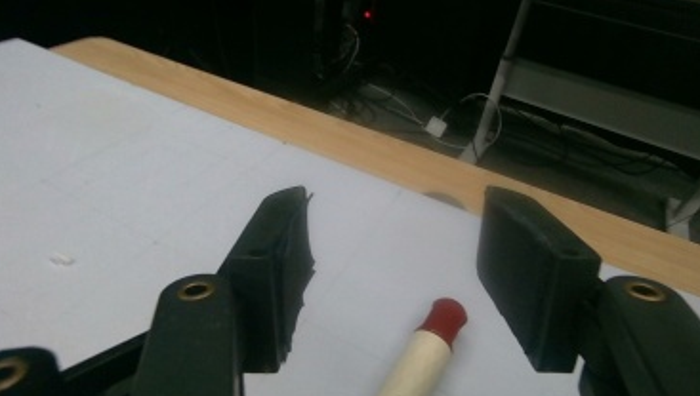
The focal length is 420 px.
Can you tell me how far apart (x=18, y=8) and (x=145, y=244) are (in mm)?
1206

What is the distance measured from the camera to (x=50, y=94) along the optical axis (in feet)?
1.395

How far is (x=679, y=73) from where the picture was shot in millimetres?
1227

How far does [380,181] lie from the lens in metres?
0.356

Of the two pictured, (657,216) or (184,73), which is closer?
(184,73)

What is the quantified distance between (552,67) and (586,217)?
122.3 centimetres

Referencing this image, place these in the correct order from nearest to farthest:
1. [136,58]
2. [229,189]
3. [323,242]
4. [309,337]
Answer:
1. [309,337]
2. [323,242]
3. [229,189]
4. [136,58]

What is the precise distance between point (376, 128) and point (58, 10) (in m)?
1.080

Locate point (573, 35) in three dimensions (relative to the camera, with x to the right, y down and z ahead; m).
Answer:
(0.721, -0.527, 1.322)

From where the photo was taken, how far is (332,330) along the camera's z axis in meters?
0.244

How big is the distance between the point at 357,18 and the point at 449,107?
55.3 cm

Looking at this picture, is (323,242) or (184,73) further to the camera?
(184,73)

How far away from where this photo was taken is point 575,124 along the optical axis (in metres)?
1.716

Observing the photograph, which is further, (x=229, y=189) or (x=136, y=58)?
(x=136, y=58)

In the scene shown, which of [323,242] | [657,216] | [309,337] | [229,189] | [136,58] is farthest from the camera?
[657,216]

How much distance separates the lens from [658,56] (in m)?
1.234

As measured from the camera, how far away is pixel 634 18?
1203 mm

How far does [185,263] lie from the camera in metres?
0.274

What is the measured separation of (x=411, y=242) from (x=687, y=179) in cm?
185.3

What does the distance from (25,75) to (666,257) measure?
64.5 cm

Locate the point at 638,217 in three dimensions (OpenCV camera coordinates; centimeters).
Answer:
(100.7, 7.0, 141.1)

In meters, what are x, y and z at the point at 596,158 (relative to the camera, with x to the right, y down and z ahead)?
(1.017, -0.161, 1.680)

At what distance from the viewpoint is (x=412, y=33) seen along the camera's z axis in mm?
1719
